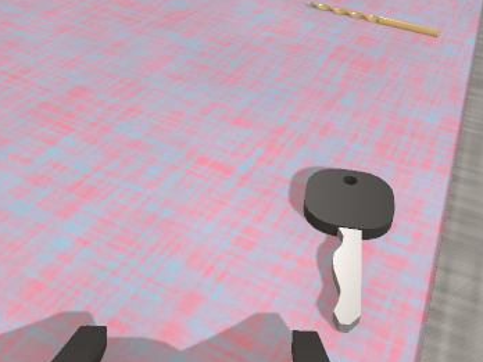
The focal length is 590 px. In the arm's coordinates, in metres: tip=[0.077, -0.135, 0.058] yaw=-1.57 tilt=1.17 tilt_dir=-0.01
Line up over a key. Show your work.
Key: pixel (353, 221)
Going straight down, the gripper lands at: (199, 348)
Offset right in the picture ≈ 0.035 m
Offset up in the picture ≈ 0.037 m
Picture right, in the arm's axes = (cos(yaw), sin(yaw)) = (cos(-1.57), sin(-1.57)) = (0.001, -1.000)
Picture up, in the arm's axes = (-sin(yaw), cos(yaw)) = (1.000, 0.001)
Move = offset right × picture right + offset up × picture up = 0.035 × (0.001, -1.000) + 0.037 × (1.000, 0.001) = (0.037, -0.035) m
Target = tip + move = (0.077, -0.135) + (0.037, -0.035) = (0.114, -0.170) m
Length of the move = √(0.037² + (-0.035)²) = 0.051 m
Lined up before the move (within 0.02 m)? 0.051 ≥ 0.02, so no
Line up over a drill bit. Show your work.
Drill bit: pixel (380, 20)
Going straight down, the gripper lands at: (199, 348)
Offset right in the picture ≈ 0.064 m
Offset up in the picture ≈ 0.168 m
Picture right, in the arm's axes = (cos(yaw), sin(yaw)) = (cos(-1.57), sin(-1.57)) = (0.001, -1.000)
Picture up, in the arm's axes = (-sin(yaw), cos(yaw)) = (1.000, 0.001)
Move = offset right × picture right + offset up × picture up = 0.064 × (0.001, -1.000) + 0.168 × (1.000, 0.001) = (0.168, -0.064) m
Target = tip + move = (0.077, -0.135) + (0.168, -0.064) = (0.245, -0.199) m
Length of the move = √(0.168² + (-0.064)²) = 0.180 m
Lined up before the move (within 0.02 m)? 0.180 ≥ 0.02, so no
